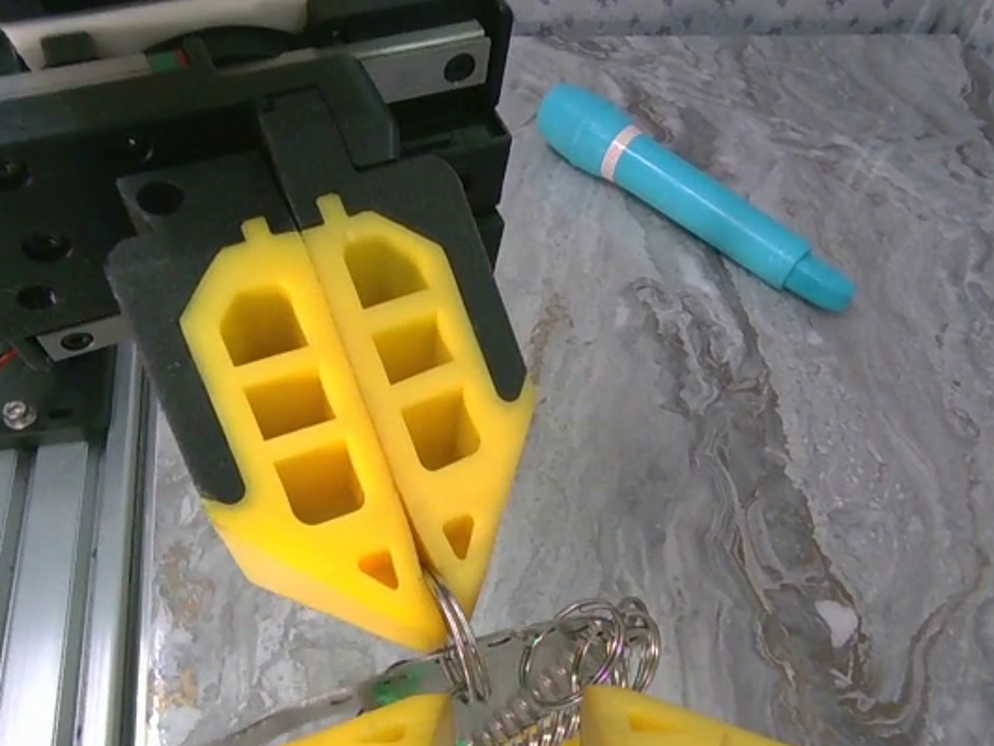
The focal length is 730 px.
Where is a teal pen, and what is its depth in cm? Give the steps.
Location: (587, 129)
Edge pixels: (543, 99), (841, 309)
Span in pixels = sqrt((841 - 543)^2 + (309 - 99)^2) = 365 px
Physical span ≈ 23.4 cm
Depth = focal length * physical span / span in pixels = 730 * 23.4 / 365 = 46.8 cm
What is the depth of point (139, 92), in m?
0.10
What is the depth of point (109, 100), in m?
0.10
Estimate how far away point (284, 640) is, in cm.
29.6
